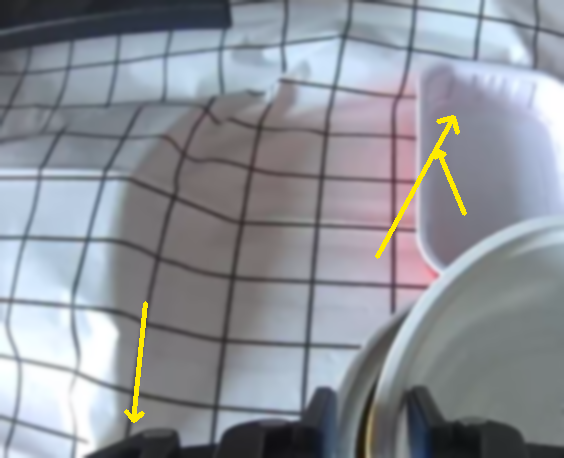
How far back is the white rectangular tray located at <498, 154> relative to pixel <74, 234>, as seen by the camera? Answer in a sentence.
The white rectangular tray located at <498, 154> is more remote from the camera than pixel <74, 234> by 5.4 cm.

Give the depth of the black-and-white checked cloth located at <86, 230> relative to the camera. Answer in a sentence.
The black-and-white checked cloth located at <86, 230> lies at roughly 28.9 cm from the camera.

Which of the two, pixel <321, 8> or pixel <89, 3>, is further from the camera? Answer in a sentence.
Depth comparison of pixel <321, 8> and pixel <89, 3>: the farther is pixel <321, 8>.

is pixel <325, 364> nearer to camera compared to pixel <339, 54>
Yes

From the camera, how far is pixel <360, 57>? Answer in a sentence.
From the viewpoint of this photo, pixel <360, 57> is 35.4 cm away.

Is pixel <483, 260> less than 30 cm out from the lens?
Yes

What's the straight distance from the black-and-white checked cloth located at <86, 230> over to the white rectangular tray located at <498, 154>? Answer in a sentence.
In the real scene, the black-and-white checked cloth located at <86, 230> and the white rectangular tray located at <498, 154> are separated by 27.4 cm, point to point.

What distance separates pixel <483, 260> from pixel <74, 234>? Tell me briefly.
The 3D distance between pixel <483, 260> and pixel <74, 234> comes to 22.9 cm.

